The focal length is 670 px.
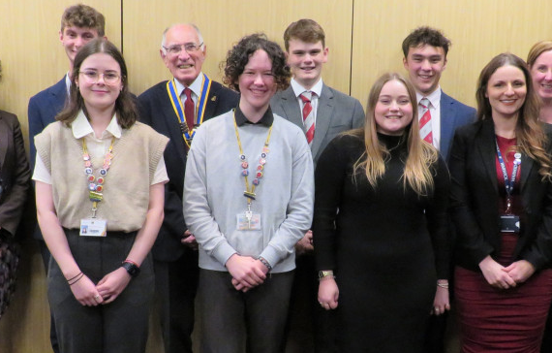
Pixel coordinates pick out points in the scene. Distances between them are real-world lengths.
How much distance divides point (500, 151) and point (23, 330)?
2576mm

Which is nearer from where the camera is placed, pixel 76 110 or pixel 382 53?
pixel 76 110

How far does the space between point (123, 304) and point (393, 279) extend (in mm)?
1059

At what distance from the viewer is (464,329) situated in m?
2.89

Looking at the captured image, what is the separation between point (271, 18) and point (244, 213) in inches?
51.8

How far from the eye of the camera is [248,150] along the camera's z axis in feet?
8.63

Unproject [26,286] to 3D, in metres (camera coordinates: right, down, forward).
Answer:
(-1.33, 0.58, 3.50)

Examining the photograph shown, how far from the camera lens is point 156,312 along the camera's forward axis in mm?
3474

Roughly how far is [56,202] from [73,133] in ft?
0.88

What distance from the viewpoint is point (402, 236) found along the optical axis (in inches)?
103

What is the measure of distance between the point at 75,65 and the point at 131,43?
0.91 metres

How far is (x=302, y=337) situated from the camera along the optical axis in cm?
352

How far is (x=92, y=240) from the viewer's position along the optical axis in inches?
99.1

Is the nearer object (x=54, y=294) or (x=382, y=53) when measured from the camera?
(x=54, y=294)

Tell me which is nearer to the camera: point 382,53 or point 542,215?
point 542,215

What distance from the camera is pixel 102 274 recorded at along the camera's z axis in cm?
253

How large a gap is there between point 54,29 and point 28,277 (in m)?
1.30

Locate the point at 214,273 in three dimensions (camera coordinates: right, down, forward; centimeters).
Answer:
(-24, 39, 262)

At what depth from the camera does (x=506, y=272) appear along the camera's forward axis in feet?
9.00

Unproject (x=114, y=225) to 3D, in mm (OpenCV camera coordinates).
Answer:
(-612, 186, 2518)

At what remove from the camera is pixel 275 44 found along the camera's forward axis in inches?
105
